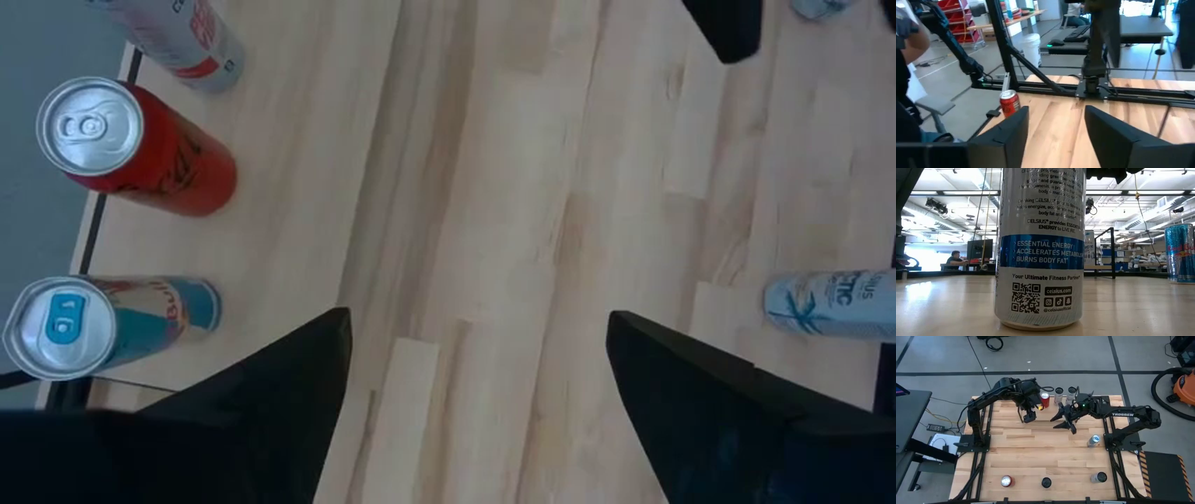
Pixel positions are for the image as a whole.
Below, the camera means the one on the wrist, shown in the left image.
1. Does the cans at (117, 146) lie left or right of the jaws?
Left
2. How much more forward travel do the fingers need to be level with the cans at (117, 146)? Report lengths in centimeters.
~15.1 cm
